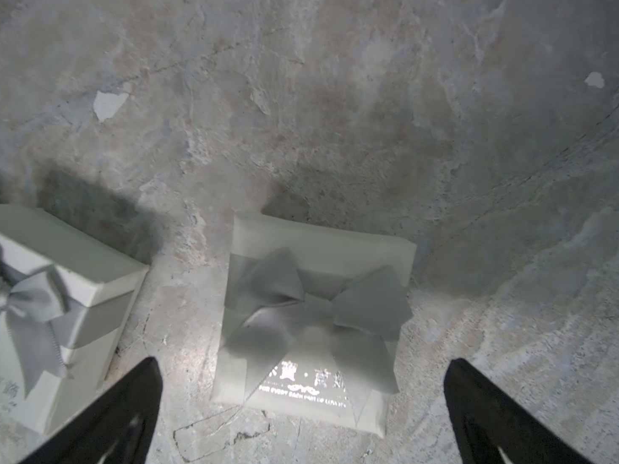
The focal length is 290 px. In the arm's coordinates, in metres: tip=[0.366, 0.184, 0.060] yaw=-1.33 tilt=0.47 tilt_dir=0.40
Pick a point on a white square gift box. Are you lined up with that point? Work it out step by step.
White square gift box: pixel (36, 291)
Where the gripper would land: (302, 365)
Gap right in the image ≈ -0.116 m
Gap up in the image ≈ 0.018 m
Image right, in the arm's axes = (cos(yaw), sin(yaw)) = (cos(-1.33), sin(-1.33)) = (0.238, -0.971)
Image up, in the arm's axes = (-sin(yaw), cos(yaw)) = (0.971, 0.238)
Move = gap right * image right + gap up * image up = -0.116 * (0.238, -0.971) + 0.018 * (0.971, 0.238) = (-0.010, 0.117) m
Target = tip + move = (0.366, 0.184) + (-0.010, 0.117) = (0.356, 0.301) m
Distance to move = sqrt((-0.010)^2 + 0.117^2) = 0.117 m
Lined up (within 0.02 m)? 0.117 >= 0.02, so no
